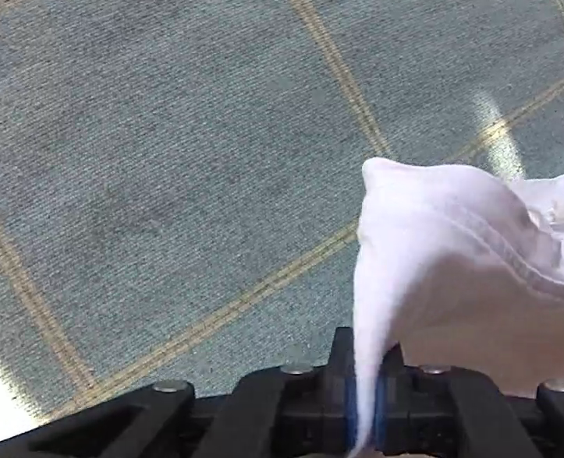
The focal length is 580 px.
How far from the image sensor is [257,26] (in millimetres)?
217

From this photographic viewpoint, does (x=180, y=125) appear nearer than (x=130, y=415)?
No

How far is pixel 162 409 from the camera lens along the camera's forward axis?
3.60 inches

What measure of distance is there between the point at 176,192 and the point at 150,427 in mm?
131

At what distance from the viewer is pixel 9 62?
18.4cm

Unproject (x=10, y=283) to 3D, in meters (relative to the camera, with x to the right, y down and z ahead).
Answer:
(-0.095, 0.019, 0.187)

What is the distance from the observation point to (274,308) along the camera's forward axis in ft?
0.729

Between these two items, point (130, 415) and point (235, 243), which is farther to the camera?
point (235, 243)

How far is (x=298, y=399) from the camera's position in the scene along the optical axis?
0.344 feet

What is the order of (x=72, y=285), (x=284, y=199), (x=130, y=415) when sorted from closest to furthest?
1. (x=130, y=415)
2. (x=72, y=285)
3. (x=284, y=199)

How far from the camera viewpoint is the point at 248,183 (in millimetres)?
217

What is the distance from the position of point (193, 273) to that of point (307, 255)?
0.045 meters

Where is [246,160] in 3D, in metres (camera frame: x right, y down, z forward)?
(-0.014, -0.025, 0.217)

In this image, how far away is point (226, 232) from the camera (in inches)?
8.46

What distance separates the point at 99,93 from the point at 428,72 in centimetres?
14.0

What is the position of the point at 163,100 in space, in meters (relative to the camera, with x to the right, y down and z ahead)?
(-0.044, -0.046, 0.205)

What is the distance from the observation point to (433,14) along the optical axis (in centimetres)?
24.6

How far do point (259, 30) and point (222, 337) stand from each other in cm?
11.7

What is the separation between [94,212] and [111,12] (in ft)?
0.235

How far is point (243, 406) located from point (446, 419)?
35 mm

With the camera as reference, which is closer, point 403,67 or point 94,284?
point 94,284

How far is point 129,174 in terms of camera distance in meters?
0.202

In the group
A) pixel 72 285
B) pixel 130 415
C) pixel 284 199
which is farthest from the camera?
pixel 284 199
